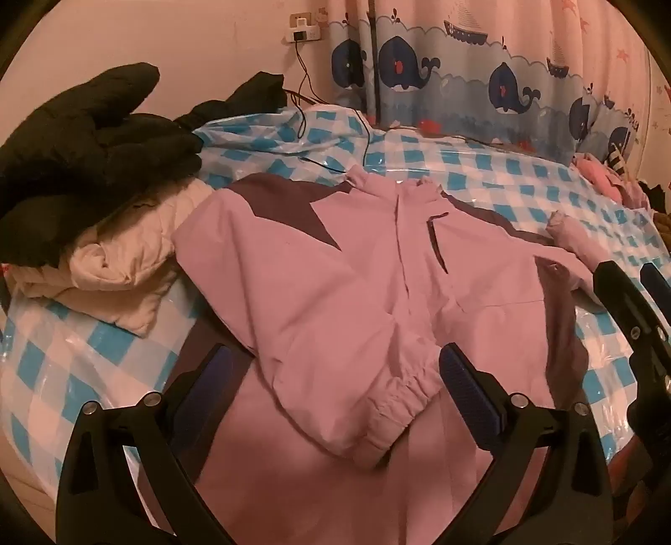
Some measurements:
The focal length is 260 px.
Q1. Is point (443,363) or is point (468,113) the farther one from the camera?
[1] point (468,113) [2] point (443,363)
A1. 1

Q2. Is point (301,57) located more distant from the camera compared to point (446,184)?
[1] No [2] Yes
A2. 2

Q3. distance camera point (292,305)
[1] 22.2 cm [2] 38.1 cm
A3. 1

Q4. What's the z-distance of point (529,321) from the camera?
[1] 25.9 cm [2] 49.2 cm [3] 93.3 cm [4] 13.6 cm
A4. 1

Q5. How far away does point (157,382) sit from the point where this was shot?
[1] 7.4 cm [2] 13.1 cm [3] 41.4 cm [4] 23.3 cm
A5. 4

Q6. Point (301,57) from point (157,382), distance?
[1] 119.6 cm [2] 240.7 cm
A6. 1

